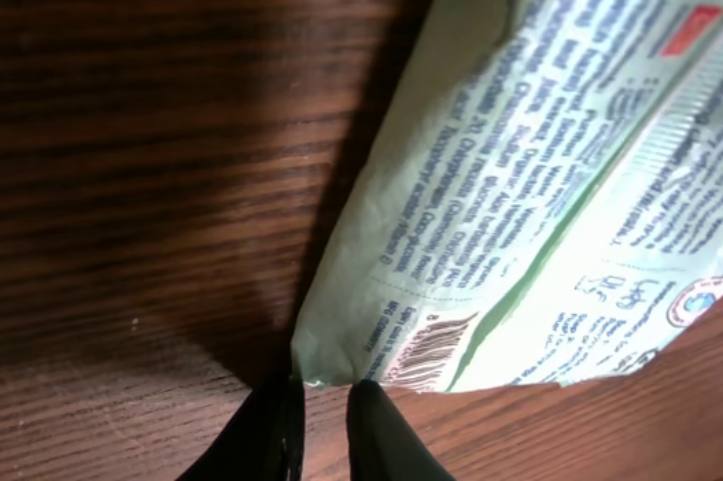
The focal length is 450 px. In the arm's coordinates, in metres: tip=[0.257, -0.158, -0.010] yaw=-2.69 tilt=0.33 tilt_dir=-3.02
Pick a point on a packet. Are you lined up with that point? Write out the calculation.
Packet: at (543, 236)
Spot straight below the gripper: (314, 393)
Offset right in the picture ≈ 0.036 m
Offset up in the picture ≈ 0.040 m
Picture right, in the arm's axes = (cos(yaw), sin(yaw)) = (cos(-2.69), sin(-2.69)) = (-0.900, -0.436)
Picture up, in the arm's axes = (-sin(yaw), cos(yaw)) = (0.436, -0.900)
Move = offset right × picture right + offset up × picture up = 0.036 × (-0.900, -0.436) + 0.040 × (0.436, -0.900) = (-0.015, -0.052) m
Target = tip + move = (0.257, -0.158) + (-0.015, -0.052) = (0.242, -0.210) m
Length of the move = √((-0.015)² + (-0.052)²) = 0.054 m
Lined up (within 0.02 m)? 0.054 ≥ 0.02, so no
